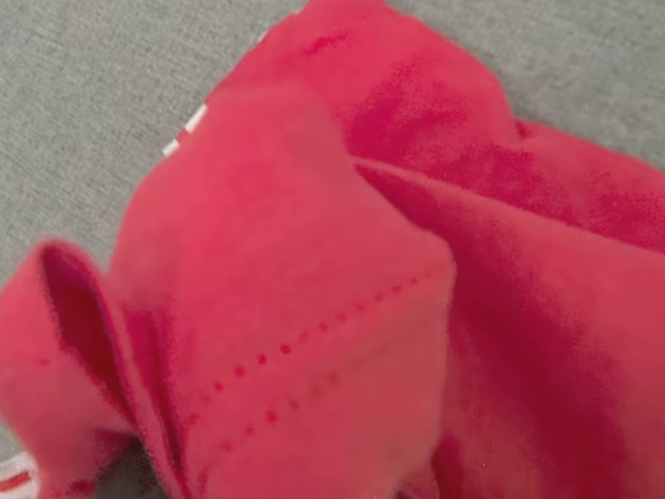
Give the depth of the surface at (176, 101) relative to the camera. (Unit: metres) Around 0.203 metres.
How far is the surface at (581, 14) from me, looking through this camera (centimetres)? Around 17.3 centimetres.
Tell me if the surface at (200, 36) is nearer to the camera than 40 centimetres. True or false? True.
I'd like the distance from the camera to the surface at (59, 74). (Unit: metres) Around 0.220 metres.
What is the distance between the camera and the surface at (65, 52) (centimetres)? Around 22.1 centimetres.
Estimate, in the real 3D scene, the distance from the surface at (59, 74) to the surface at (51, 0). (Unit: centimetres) Around 2.9 centimetres.
